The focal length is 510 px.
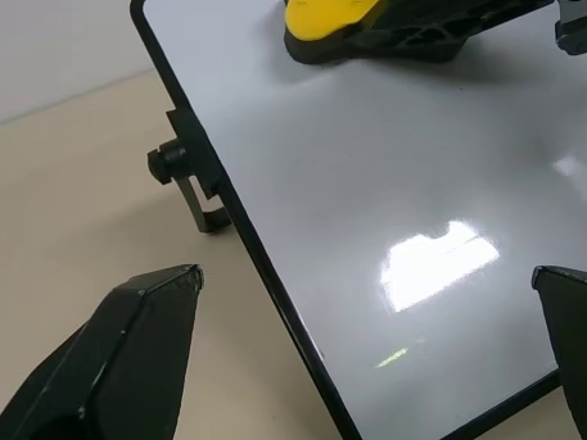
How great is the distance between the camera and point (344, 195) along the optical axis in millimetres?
174

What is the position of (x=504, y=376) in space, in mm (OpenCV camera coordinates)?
(64, 48, 147)

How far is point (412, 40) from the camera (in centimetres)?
18.2

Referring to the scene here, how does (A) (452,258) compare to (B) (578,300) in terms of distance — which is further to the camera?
(A) (452,258)

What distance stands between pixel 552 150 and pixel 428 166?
44 millimetres

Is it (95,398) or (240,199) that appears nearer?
(95,398)

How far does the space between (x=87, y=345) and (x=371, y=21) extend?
150 millimetres

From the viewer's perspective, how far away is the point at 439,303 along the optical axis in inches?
6.18

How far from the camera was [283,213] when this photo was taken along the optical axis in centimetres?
17.2

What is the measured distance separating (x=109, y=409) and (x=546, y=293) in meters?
0.08

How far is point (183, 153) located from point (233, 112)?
0.02m

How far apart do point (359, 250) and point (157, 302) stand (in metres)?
0.10

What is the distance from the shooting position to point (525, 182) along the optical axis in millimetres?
169

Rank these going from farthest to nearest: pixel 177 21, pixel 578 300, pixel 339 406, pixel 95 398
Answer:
1. pixel 177 21
2. pixel 339 406
3. pixel 578 300
4. pixel 95 398

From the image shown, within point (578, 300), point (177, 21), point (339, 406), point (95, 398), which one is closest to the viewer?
point (95, 398)

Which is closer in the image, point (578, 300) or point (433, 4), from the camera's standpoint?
point (578, 300)

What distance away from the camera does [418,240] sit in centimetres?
16.5

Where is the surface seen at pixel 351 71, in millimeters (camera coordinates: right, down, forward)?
(22, -57, 194)

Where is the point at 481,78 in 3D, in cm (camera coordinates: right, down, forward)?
(7.0, -5.3, 18.7)

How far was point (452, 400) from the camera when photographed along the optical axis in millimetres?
146

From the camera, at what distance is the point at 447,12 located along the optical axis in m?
0.16

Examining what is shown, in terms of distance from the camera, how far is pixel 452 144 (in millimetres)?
178
